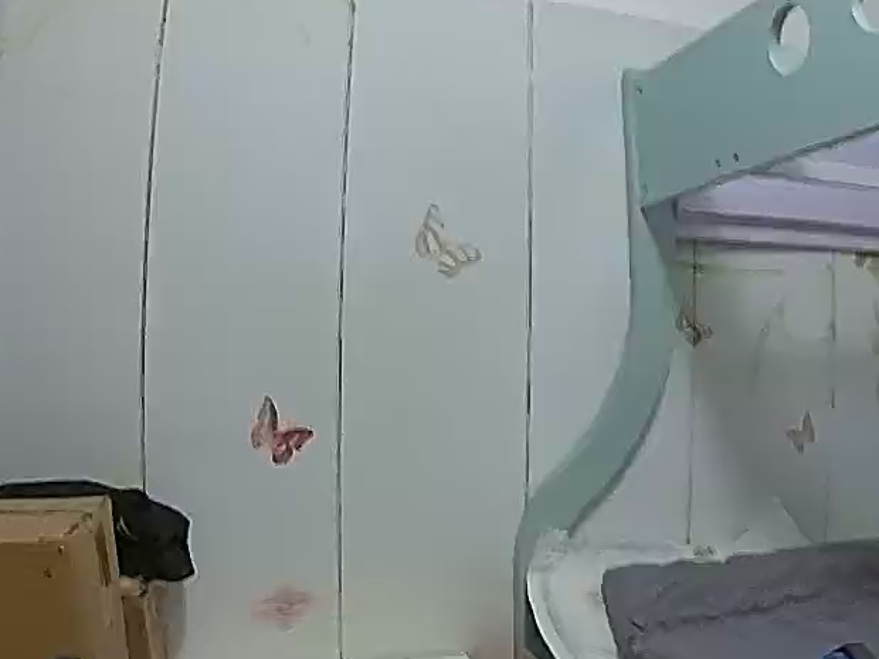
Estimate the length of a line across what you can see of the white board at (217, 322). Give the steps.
Actual size ≈ 38.8 cm
Endpoints: (144, 321), (339, 325)
Apparent size = sqrt((339 - 144)^2 + (325 - 321)^2) = 195 px
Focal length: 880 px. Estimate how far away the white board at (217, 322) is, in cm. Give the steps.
Distance = focal length * actual size / apparent size = 880 * 38.8 / 195 = 175.1 cm
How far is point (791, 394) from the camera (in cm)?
198.8
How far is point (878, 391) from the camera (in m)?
2.05
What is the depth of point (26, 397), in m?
1.58
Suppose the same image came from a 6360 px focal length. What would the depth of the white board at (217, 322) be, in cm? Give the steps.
Distance = focal length * actual size / apparent size = 6360 * 38.8 / 195 = 1265.5 cm
